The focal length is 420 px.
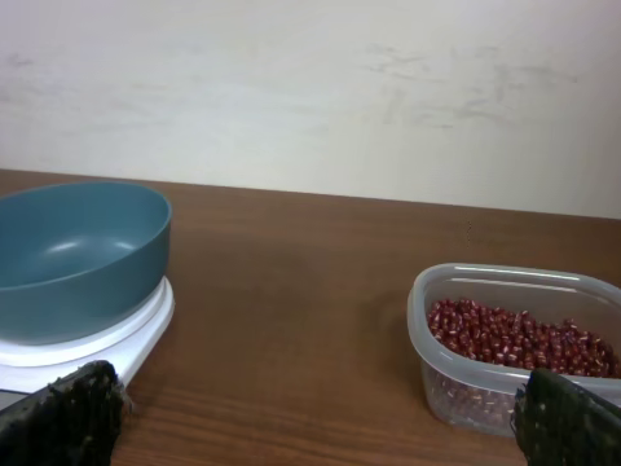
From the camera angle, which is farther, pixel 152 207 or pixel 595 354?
pixel 152 207

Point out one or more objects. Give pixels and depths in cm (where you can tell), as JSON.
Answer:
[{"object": "clear tub", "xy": [471, 400]}, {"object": "white scale", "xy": [76, 350], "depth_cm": 30.3}, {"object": "empty blue bowl", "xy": [44, 259], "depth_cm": 38.0}]

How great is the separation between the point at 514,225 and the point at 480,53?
0.748ft

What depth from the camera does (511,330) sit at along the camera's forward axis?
30.5cm

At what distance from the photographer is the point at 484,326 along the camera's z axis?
1.005 feet

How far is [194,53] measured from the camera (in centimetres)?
58.4

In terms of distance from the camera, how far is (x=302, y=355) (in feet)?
1.135

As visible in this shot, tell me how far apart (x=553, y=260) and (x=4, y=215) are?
55.6 cm

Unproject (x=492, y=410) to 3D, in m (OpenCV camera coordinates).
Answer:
(0.114, 0.112, 0.259)

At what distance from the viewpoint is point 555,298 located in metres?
0.317

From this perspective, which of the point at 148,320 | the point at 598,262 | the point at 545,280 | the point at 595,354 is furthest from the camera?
the point at 598,262

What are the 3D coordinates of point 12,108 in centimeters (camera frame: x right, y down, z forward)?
(-47.1, -19.8, 67.5)

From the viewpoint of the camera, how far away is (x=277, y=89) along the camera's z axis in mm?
585

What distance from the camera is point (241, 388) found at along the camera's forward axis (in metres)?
0.316

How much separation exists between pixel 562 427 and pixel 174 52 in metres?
0.632

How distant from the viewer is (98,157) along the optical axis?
68.8 cm

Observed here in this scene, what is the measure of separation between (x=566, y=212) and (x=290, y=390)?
1.615 ft

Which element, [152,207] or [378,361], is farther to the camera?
[152,207]
